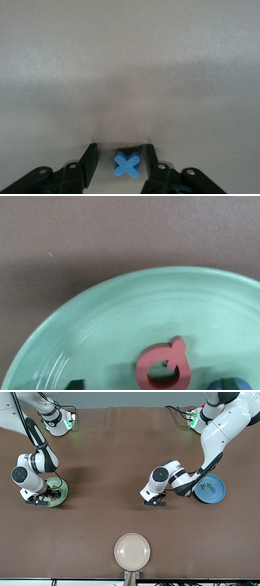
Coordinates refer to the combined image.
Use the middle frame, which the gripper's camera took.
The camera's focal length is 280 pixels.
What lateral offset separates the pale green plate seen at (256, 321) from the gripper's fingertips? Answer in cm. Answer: Right: 6.0 cm
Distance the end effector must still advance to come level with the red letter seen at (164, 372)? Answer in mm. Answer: ~7 mm
